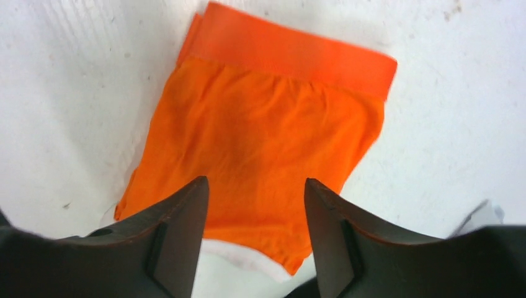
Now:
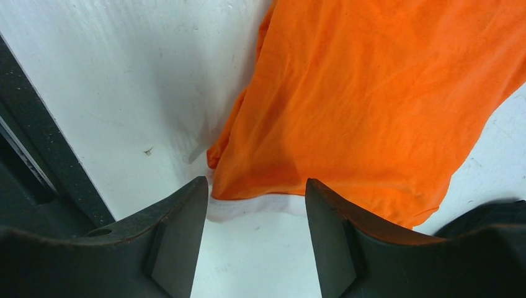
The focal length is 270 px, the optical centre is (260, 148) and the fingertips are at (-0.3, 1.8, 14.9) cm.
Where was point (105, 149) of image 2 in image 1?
[28, 205]
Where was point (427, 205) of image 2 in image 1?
[305, 244]
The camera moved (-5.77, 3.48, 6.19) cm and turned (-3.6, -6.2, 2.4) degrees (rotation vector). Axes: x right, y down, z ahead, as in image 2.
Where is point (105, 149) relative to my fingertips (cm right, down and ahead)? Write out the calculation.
In image 1: (28, 205)
Lens distortion: small
Without the rotation = (28, 205) rotated by (3.6, 6.2, -2.4) degrees = (79, 192)
Parallax in y = 192 - 149 = 43 px
Pixels from centre = 192 - 148 = 44 px
Depth = (focal length × move down - pixels from centre × move ahead) / parallax = (270 × 3.48 - 44 × 6.19) / 43 = (939.6 - 272.36) / 43 = 667.24 / 43 = 15.5 cm
Right of the camera = (x - centre x) × depth / focal length = (105 - 260) × 15.5 / 270 = -8.9 cm
Down from the camera = (y - centre y) × depth / focal length = (149 - 148) × 15.5 / 270 = 0.1 cm
From the fingertips = (right, down, depth) - fingertips = (-8.9, 0.1, 15.5) - (-0.3, 1.8, 14.9) = (-8.6, -1.7, 0.6) cm
Between the fingers? no
